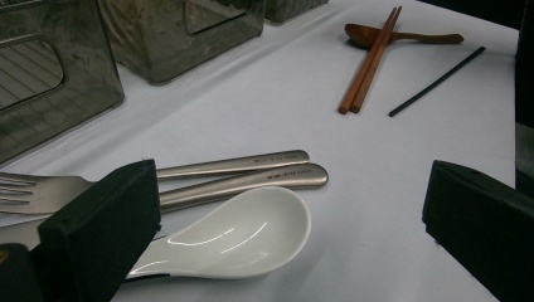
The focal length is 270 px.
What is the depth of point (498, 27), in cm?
42.8
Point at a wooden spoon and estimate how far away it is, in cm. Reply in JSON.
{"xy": [362, 34], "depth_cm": 30.6}
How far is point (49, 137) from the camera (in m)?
0.169
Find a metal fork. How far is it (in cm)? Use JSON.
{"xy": [32, 194], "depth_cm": 14.2}
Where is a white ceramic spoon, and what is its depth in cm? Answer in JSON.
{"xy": [246, 239], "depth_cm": 13.3}
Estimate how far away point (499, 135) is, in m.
0.236
